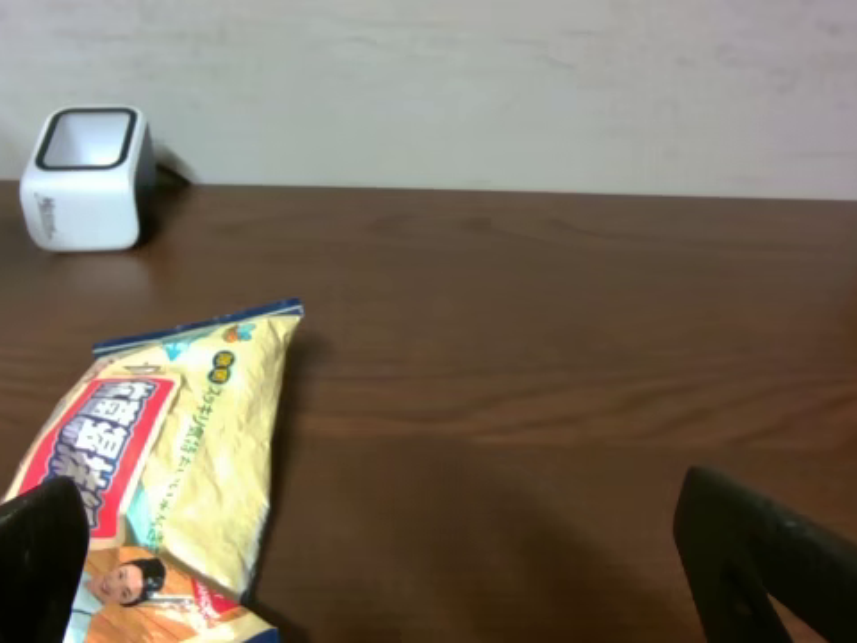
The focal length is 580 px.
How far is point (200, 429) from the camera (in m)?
0.254
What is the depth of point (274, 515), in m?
0.268
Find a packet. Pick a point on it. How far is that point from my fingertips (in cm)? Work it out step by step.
Where the fingertips would meet: pixel (370, 532), depth ≈ 9.5 cm
Packet: pixel (156, 434), depth ≈ 24.6 cm
Forward = object depth - fingertip depth = 24.6 - 9.5 = 15.1 cm
Right of the fingertips ≈ -9.2 cm
Down from the fingertips ≈ 1.4 cm
Total distance = √(forward² + right² + down²) = √(15.1² + (-9.2)² + 1.4²) = 17.7 cm
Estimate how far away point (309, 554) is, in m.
0.251
